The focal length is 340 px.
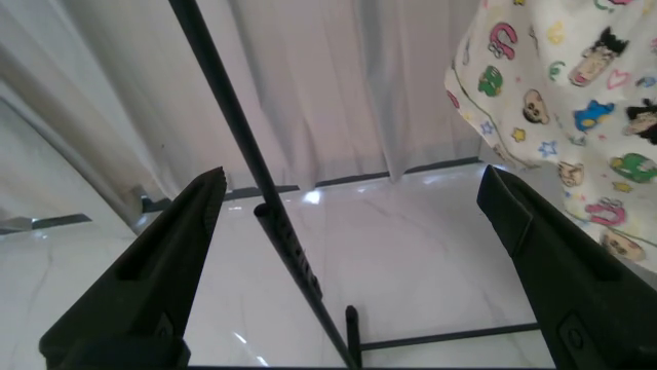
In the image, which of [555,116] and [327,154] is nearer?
[555,116]

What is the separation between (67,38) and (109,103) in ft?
0.706

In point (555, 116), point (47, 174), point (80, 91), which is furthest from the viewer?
point (47, 174)

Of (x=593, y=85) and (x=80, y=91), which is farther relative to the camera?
(x=80, y=91)

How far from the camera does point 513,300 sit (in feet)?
3.304

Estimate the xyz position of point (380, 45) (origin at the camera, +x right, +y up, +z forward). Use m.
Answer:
(0.184, 0.474, 1.116)

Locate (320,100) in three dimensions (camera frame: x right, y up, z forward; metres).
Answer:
(-0.019, 0.328, 1.267)

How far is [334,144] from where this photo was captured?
141.6 cm

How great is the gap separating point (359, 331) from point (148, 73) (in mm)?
1127

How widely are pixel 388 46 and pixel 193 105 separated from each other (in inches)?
29.45

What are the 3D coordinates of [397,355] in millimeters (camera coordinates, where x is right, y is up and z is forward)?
(212, -496, 974)

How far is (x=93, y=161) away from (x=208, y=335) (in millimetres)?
873

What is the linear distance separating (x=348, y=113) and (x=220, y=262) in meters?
0.793

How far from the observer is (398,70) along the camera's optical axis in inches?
46.60

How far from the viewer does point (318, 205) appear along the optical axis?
1.453 metres

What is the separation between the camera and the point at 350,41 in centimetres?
110.6

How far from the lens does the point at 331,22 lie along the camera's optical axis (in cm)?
105.9

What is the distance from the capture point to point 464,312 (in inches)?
40.01

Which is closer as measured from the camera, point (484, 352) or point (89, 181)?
point (484, 352)

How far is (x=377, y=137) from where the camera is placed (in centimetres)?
138.2

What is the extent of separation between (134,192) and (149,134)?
468mm

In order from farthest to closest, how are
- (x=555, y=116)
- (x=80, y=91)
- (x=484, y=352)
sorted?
(x=80, y=91) > (x=484, y=352) > (x=555, y=116)

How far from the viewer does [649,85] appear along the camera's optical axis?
0.352 meters
